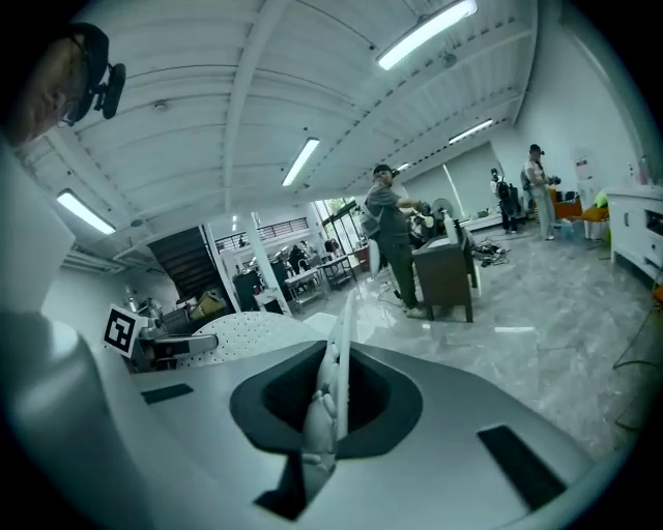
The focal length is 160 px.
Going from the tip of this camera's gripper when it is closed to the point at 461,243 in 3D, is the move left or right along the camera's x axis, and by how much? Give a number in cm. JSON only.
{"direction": "right", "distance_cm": 122.6}

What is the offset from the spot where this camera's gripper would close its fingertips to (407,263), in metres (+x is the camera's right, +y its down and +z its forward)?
(0.893, -0.034, 1.516)

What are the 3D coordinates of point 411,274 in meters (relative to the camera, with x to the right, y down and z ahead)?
(0.966, 0.150, 1.666)

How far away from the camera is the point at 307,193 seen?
4.36 meters

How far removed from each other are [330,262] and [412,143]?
150.75 inches

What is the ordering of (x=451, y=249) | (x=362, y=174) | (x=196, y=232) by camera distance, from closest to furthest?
(x=451, y=249) < (x=196, y=232) < (x=362, y=174)

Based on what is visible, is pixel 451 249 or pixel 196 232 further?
pixel 196 232

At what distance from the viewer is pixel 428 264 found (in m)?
1.37

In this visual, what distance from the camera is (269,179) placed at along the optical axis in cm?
305.4

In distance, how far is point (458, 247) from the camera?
3.645 ft

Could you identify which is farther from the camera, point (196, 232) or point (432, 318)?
point (196, 232)

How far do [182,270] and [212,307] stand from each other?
7.032 ft

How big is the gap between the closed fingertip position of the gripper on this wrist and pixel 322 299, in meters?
3.90

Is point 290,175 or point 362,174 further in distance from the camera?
point 362,174

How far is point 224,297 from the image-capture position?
3539mm

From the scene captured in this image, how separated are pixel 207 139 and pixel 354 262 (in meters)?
4.90

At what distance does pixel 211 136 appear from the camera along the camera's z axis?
1.37m

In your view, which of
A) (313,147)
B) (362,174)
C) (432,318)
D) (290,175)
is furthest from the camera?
(362,174)

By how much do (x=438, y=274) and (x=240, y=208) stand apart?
3.99 metres

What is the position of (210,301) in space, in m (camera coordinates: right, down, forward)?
(-2.366, 0.814, 2.705)

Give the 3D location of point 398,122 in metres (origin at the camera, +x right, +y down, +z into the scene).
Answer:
(1.374, -2.701, 2.285)

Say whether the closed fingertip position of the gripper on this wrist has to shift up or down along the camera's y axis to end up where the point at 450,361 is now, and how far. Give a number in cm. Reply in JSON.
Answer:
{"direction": "down", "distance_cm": 74.3}

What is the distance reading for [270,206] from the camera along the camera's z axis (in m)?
3.79

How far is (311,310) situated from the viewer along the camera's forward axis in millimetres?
3466

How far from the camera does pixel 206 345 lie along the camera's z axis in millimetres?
194

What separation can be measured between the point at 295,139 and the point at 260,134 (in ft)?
2.00

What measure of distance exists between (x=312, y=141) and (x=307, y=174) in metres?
1.62
